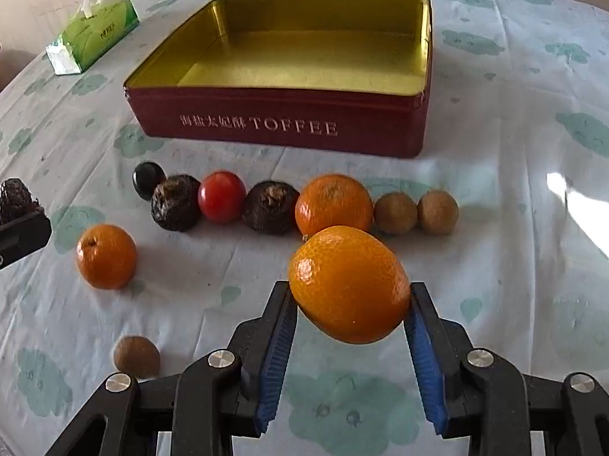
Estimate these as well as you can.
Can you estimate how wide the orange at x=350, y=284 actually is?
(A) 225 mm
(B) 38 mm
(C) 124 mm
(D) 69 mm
B
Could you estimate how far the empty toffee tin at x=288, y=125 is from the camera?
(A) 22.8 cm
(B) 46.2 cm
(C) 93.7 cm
A
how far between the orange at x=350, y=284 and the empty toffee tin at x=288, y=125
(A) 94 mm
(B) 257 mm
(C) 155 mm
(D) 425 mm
C
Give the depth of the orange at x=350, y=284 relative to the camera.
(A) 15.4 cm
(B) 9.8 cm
B
